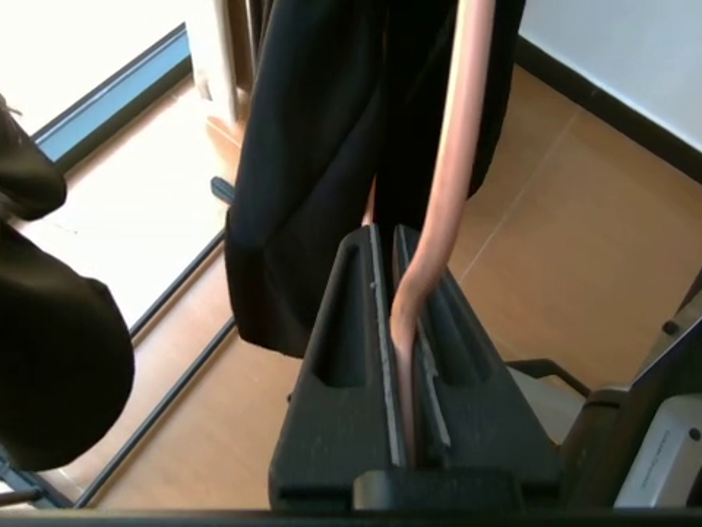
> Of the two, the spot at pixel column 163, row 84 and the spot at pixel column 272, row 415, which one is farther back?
The spot at pixel column 163, row 84
